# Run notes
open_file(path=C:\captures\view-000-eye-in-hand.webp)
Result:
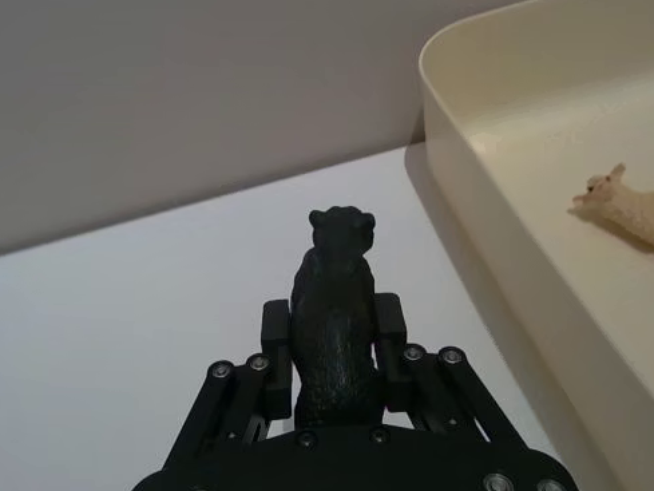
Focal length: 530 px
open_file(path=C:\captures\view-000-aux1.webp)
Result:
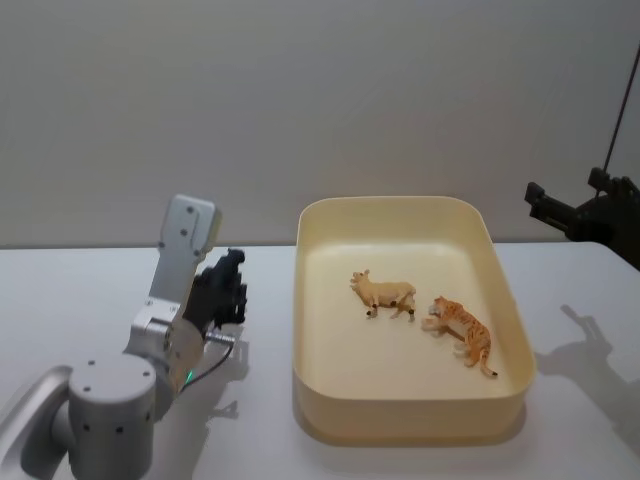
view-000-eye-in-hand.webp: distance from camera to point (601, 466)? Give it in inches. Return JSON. {"answer_in": 9.1}
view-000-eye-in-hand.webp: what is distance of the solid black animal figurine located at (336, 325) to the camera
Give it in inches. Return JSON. {"answer_in": 6.0}
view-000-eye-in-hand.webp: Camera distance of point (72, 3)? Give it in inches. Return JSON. {"answer_in": 9.0}
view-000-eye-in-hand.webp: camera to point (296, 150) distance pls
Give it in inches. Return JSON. {"answer_in": 12.9}
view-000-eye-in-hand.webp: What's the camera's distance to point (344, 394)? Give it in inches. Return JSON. {"answer_in": 5.6}
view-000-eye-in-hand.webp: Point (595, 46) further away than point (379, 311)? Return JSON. {"answer": true}
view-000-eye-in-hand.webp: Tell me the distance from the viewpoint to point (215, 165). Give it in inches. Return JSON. {"answer_in": 12.6}
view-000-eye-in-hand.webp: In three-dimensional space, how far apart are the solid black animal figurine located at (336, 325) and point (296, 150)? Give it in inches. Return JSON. {"answer_in": 7.7}
